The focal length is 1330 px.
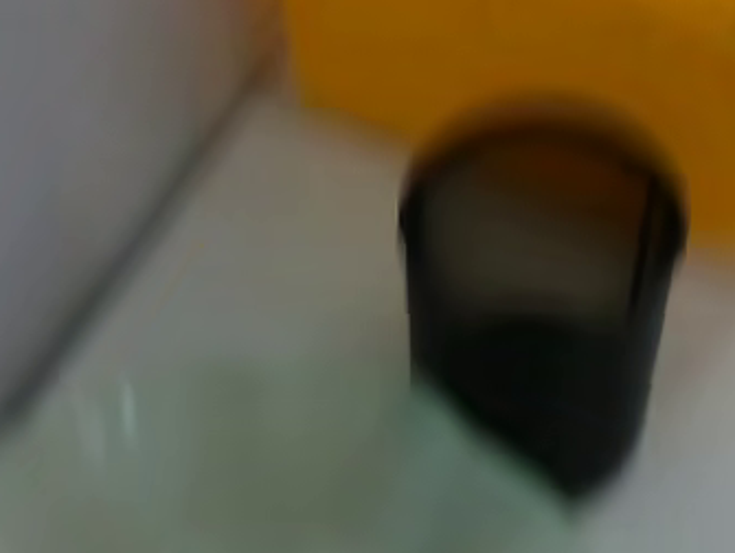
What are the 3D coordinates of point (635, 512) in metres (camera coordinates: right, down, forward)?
(0.084, 0.075, 0.425)

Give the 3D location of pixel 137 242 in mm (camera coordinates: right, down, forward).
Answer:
(-89, -13, 511)

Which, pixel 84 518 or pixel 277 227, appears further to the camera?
pixel 277 227

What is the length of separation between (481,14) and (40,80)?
14.8 cm

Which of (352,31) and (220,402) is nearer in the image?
(220,402)

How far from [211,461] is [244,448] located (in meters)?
0.012

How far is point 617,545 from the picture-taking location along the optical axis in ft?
1.376

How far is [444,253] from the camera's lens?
15.47 inches

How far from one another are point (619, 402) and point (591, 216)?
0.056 metres

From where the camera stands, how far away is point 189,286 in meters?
0.485

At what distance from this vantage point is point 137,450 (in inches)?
16.86

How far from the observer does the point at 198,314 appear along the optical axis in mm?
478

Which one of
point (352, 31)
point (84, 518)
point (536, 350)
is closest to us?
point (536, 350)

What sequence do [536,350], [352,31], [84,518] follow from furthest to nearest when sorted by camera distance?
1. [352,31]
2. [84,518]
3. [536,350]

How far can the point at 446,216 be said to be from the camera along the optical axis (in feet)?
1.301

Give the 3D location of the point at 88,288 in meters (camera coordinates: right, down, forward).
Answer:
(-0.104, 0.005, 0.497)

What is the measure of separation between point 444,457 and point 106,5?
0.193 meters

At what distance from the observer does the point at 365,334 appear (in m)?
0.468

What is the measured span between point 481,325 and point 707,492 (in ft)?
0.357

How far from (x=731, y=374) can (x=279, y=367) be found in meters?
0.152

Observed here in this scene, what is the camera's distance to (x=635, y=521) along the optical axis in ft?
1.389

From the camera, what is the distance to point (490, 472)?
1.296 ft
